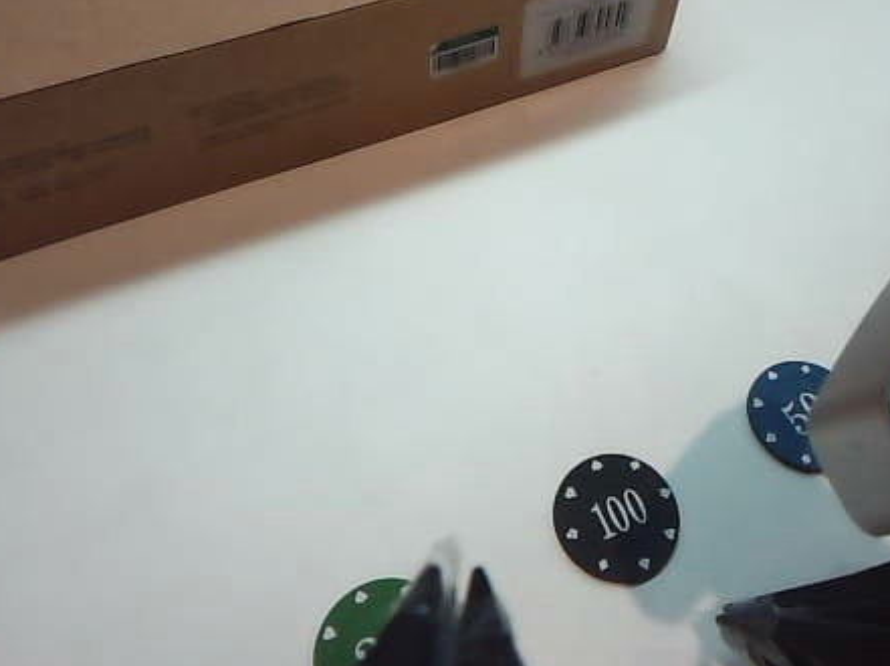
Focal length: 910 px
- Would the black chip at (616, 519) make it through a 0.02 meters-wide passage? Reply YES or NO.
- NO
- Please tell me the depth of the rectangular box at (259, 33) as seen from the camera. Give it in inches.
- approximately 11.4 inches
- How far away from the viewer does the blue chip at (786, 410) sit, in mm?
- approximately 304 millimeters
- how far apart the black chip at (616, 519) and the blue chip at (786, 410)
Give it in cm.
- approximately 7.0 centimeters
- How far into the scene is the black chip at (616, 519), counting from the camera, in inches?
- approximately 10.9 inches
